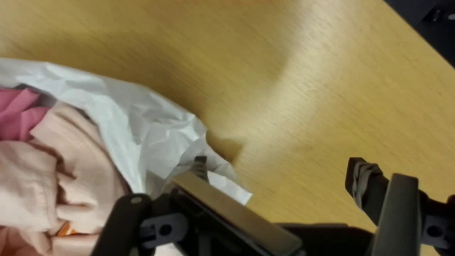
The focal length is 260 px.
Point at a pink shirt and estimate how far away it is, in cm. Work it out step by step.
Pixel: (21, 113)
Edge pixels: (25, 87), (25, 141)
Size in pixels = 141 - 87 = 54 px
Actual size: about 4.1 cm
Depth = focal length * actual size / size in pixels = 260 * 4.1 / 54 = 19.7 cm
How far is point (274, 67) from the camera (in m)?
0.228
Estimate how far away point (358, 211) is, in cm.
31.0
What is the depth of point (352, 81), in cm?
23.7
